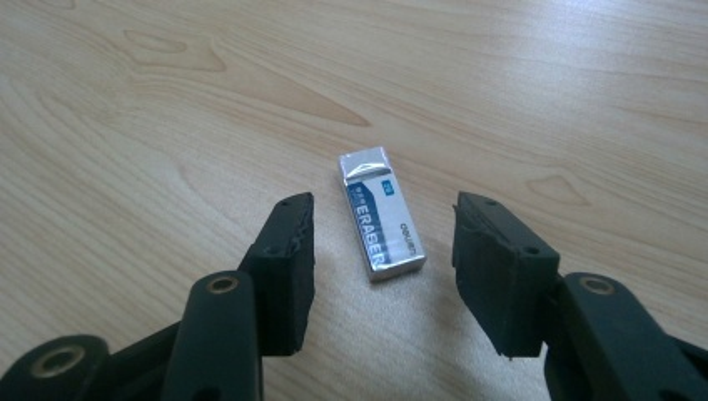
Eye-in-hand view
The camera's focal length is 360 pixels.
**Question:** Depth estimate for the eraser, please.
**Answer:** about 117 mm

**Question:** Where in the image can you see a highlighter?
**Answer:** I can't answer that: there isn't a highlighter in the photo.

